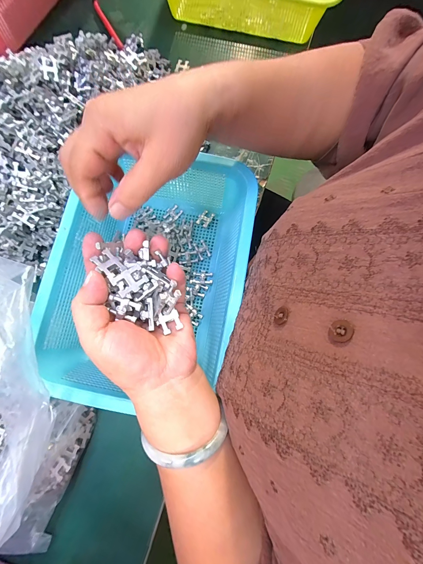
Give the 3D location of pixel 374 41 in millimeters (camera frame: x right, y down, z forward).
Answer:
(137, -203, 216)

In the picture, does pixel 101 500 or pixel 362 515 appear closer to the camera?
pixel 362 515

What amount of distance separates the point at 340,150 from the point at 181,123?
178 millimetres

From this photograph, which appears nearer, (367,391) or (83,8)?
(367,391)

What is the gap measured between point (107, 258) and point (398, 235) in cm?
19.3

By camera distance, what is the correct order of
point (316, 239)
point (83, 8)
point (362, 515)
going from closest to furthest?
point (362, 515)
point (316, 239)
point (83, 8)

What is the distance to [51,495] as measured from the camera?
0.266m

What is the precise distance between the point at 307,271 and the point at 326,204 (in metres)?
0.052

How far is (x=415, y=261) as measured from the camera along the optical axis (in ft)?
0.440

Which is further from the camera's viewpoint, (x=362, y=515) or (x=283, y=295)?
(x=283, y=295)

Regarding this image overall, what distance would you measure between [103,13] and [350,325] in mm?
553

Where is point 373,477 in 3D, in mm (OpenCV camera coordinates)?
(68, 82, 108)

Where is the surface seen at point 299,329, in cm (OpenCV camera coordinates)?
(5.3, 2.8, 15.4)

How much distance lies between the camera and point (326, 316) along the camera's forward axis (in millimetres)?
151

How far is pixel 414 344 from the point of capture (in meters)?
0.122

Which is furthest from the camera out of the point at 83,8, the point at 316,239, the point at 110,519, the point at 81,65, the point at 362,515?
the point at 83,8

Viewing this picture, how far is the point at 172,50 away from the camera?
0.415m

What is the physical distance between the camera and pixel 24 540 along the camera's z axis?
0.816 feet

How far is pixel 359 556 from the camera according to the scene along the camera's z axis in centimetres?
10.3

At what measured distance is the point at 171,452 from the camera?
178 millimetres

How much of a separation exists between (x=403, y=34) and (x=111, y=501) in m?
0.546

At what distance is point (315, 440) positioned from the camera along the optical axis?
12.5 cm

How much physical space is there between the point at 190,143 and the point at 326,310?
0.138m
